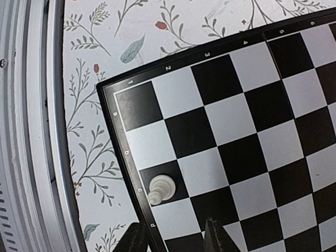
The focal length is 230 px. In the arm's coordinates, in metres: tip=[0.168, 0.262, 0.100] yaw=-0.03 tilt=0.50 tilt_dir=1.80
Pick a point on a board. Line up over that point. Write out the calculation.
Board: pixel (245, 155)
Spot straight below the gripper: (187, 186)
Offset right in the image: about 0.043 m
Offset up in the image: about 0.022 m
Image right, in the arm's axes = (cos(yaw), sin(yaw)) = (cos(-0.03), sin(-0.03)) = (1.000, -0.030)
Image up, in the arm's axes = (-sin(yaw), cos(yaw)) = (0.030, 1.000)
Move = offset right * image right + offset up * image up = 0.043 * (1.000, -0.030) + 0.022 * (0.030, 1.000) = (0.044, 0.021) m
Goal = tip + move = (0.168, 0.262) + (0.044, 0.021) = (0.212, 0.283) m
Distance to move = sqrt(0.044^2 + 0.021^2) = 0.049 m
Already lined up (within 0.02 m)? 0.049 >= 0.02, so no
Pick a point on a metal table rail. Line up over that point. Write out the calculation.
Metal table rail: pixel (22, 155)
Spot straight below the gripper: (187, 186)
Offset right in the image: about -0.177 m
Offset up in the image: about 0.015 m
Image right, in the arm's axes = (cos(yaw), sin(yaw)) = (cos(-0.03), sin(-0.03)) = (1.000, -0.030)
Image up, in the arm's axes = (-sin(yaw), cos(yaw)) = (0.030, 1.000)
Move = offset right * image right + offset up * image up = -0.177 * (1.000, -0.030) + 0.015 * (0.030, 1.000) = (-0.177, 0.020) m
Goal = tip + move = (0.168, 0.262) + (-0.177, 0.020) = (-0.009, 0.282) m
Distance to move = sqrt((-0.177)^2 + 0.020^2) = 0.178 m
Already lined up (within 0.02 m)? 0.178 >= 0.02, so no
